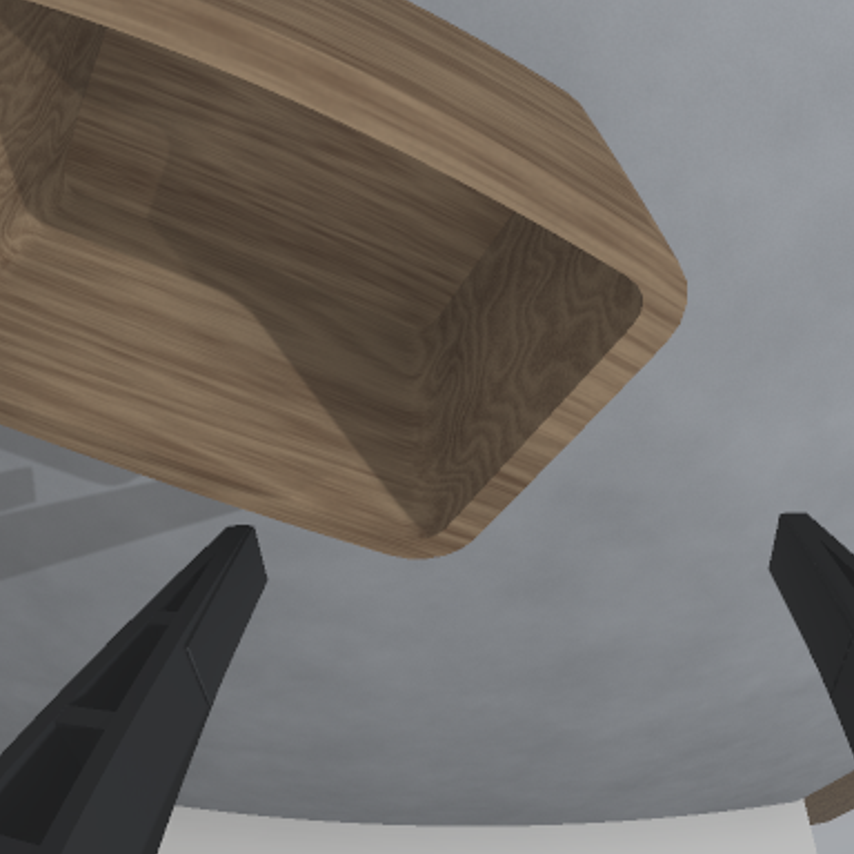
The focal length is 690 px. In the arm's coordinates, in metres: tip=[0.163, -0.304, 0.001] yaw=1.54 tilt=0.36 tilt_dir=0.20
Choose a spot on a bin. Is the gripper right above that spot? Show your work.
Bin: pixel (254, 227)
Spot straight below the gripper: (488, 327)
Gap right in the picture ≈ -0.051 m
Gap up in the picture ≈ 0.037 m
Picture right, in the arm's axes = (cos(yaw), sin(yaw)) = (cos(1.54), sin(1.54)) = (0.031, 1.000)
Picture up, in the arm's axes = (-sin(yaw), cos(yaw)) = (-1.000, 0.031)
Move = gap right × picture right + gap up × picture up = -0.051 × (0.031, 1.000) + 0.037 × (-1.000, 0.031) = (-0.039, -0.050) m
New position = tip + move = (0.163, -0.304) + (-0.039, -0.050) = (0.124, -0.354) m
Length of the move = √((-0.039)² + (-0.050)²) = 0.063 m
Lined up (within 0.02 m)? 0.063 ≥ 0.02, so no
